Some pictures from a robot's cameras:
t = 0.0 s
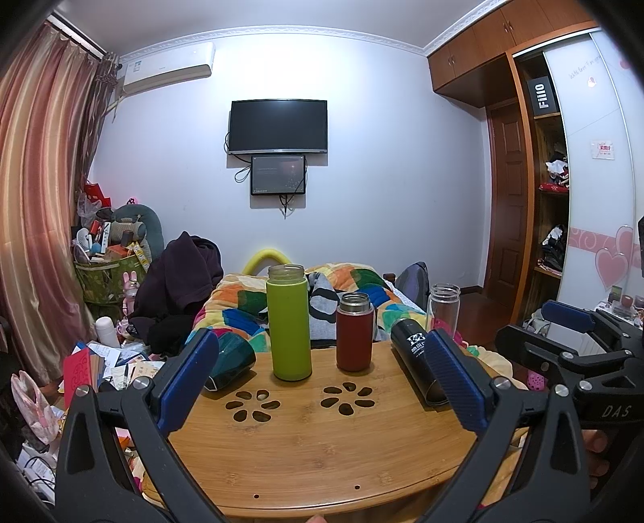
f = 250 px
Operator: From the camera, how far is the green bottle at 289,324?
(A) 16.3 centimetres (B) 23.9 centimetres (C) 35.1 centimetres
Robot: (C)
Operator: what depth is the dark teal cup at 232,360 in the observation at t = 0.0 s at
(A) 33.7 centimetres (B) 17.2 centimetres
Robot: (A)
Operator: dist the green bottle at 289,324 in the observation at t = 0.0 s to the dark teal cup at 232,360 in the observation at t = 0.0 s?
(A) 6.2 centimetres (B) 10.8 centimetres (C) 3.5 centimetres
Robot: (B)
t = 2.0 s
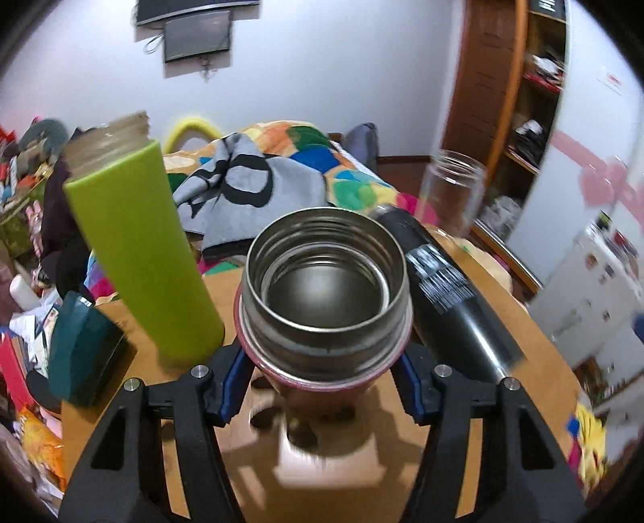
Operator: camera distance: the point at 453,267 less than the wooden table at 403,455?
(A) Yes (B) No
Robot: (B)
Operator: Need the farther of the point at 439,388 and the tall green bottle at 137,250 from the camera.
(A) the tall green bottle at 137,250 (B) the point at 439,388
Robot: (A)
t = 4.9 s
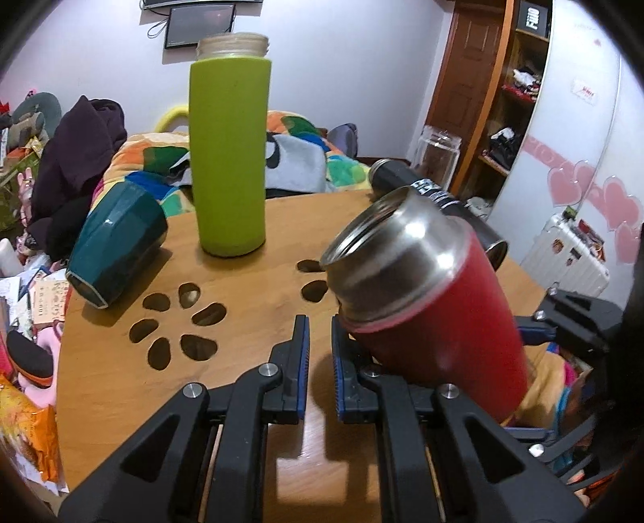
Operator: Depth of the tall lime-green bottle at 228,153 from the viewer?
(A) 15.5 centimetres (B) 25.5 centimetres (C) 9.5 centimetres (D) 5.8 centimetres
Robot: (A)
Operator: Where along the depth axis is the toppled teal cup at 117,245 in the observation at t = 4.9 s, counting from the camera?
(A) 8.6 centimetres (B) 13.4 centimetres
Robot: (B)
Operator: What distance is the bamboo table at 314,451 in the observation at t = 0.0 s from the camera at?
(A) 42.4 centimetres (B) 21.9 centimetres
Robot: (B)
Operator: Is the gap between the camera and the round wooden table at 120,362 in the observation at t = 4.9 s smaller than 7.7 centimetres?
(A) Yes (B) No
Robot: (B)
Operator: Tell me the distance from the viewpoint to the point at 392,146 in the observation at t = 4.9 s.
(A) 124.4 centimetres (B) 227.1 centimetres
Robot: (B)
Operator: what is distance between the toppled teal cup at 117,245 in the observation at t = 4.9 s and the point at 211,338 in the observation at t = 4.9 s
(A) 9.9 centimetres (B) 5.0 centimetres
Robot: (A)
